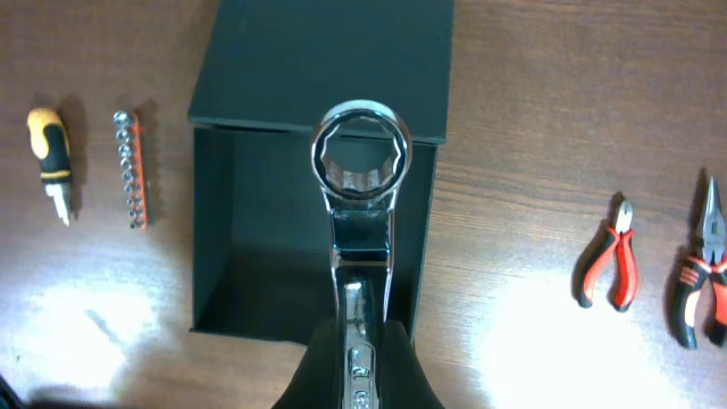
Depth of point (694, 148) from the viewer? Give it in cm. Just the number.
33.4
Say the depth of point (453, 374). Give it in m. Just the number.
0.396
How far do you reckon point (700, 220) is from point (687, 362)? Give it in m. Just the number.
0.150
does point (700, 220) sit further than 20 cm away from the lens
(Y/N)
Y
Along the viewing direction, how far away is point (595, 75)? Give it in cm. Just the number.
33.1
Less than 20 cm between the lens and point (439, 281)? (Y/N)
N
